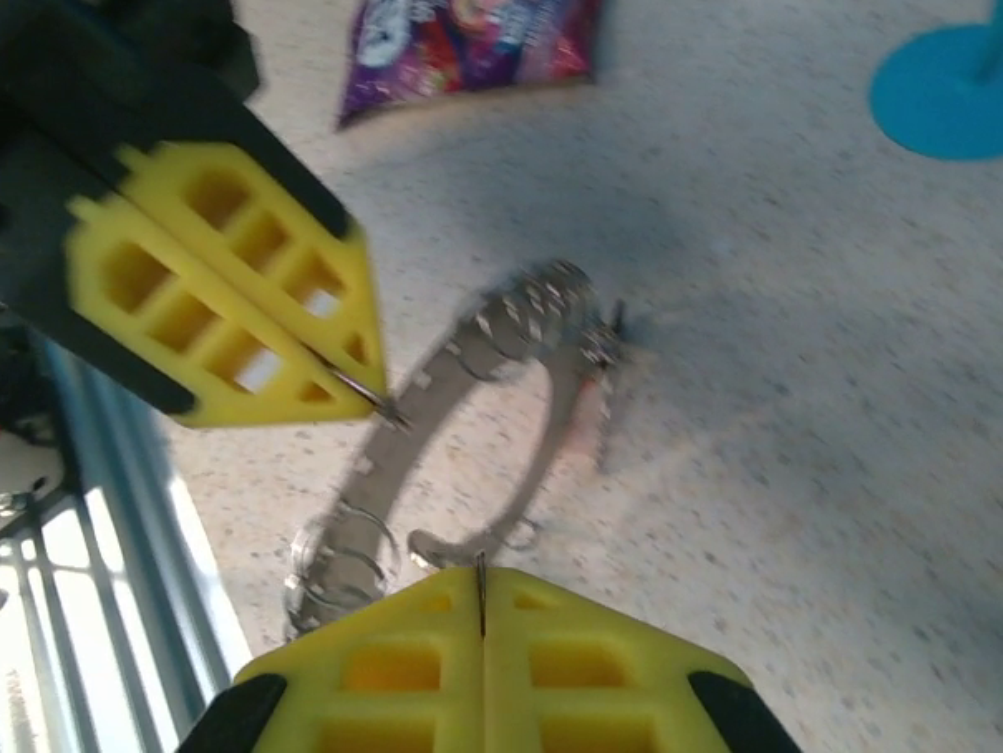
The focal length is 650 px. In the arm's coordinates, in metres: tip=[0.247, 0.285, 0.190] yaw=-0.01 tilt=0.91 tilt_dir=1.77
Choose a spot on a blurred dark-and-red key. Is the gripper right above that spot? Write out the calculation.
Blurred dark-and-red key: pixel (602, 432)
Spot straight below the gripper: (609, 634)
Error right in the image ~ 0.004 m
Error up in the image ~ 0.081 m
Image right, in the arm's axes = (cos(yaw), sin(yaw)) = (cos(-0.01), sin(-0.01)) = (1.000, -0.010)
Image up, in the arm's axes = (-sin(yaw), cos(yaw)) = (0.010, 1.000)
Move = error right * image right + error up * image up = 0.004 * (1.000, -0.010) + 0.081 * (0.010, 1.000) = (0.005, 0.081) m
Target = tip + move = (0.247, 0.285) + (0.005, 0.081) = (0.252, 0.366) m
Distance to move = sqrt(0.005**2 + 0.081**2) = 0.081 m
Lined up (within 0.02 m)? 0.081 >= 0.02, so no
